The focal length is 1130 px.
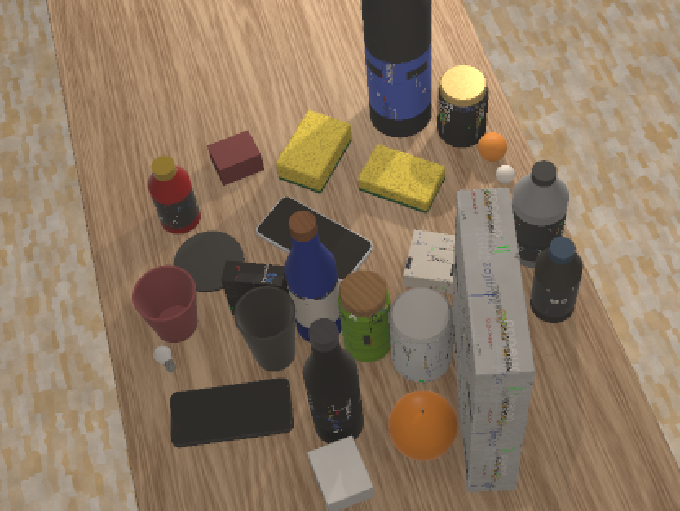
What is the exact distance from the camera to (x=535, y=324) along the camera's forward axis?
1406mm

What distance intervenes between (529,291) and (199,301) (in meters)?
0.42

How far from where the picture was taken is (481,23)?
105.72 inches

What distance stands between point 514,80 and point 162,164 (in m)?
1.35

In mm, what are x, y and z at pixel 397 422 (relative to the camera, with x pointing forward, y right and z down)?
(1284, 65, 188)

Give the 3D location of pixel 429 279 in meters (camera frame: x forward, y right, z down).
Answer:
(1.418, 0.113, 0.031)

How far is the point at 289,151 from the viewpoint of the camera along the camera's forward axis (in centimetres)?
152.8

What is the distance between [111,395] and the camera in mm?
2238

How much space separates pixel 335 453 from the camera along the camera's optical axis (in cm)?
130.3

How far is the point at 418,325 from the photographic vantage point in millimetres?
1293

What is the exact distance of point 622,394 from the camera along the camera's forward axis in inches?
53.10

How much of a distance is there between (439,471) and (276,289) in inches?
11.16

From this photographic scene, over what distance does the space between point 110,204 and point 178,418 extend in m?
0.34

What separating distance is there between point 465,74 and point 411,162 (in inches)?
5.41

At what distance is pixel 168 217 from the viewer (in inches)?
58.30

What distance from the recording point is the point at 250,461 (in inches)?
52.71

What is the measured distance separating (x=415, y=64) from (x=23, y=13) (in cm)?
164.8

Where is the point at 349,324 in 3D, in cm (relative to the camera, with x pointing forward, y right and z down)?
(131.5, 1.2, 7.9)
